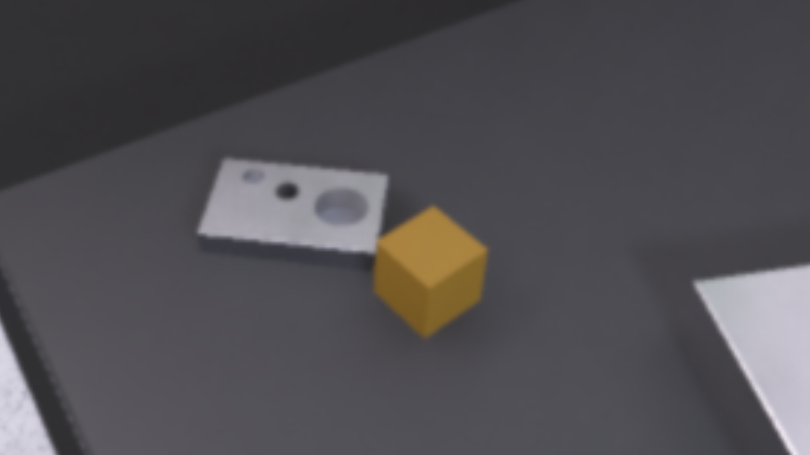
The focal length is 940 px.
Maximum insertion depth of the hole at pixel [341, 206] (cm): 1.2
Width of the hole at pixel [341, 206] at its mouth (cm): 2.6
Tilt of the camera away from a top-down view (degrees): 43
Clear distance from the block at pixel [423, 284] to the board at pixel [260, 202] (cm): 0.9
